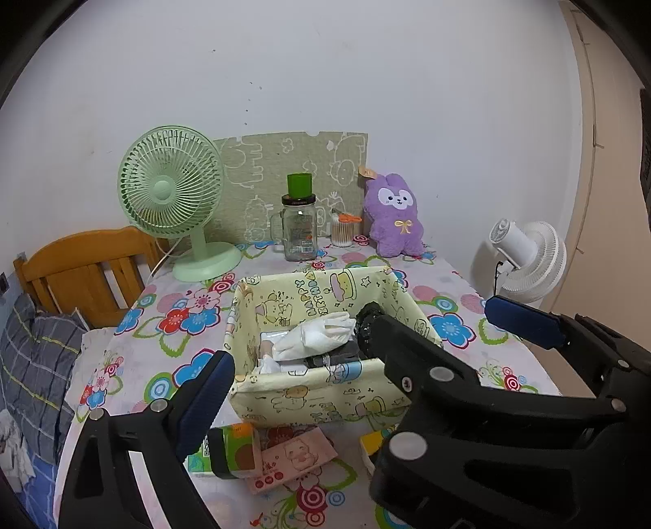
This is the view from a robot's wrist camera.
depth offset the spot at (261,200) relative to the spot at (301,89) ... 14 centimetres.
depth of the spot at (278,120) ... 50 centimetres.
the spot at (370,289) vs the spot at (180,122) nearer ... The spot at (370,289).
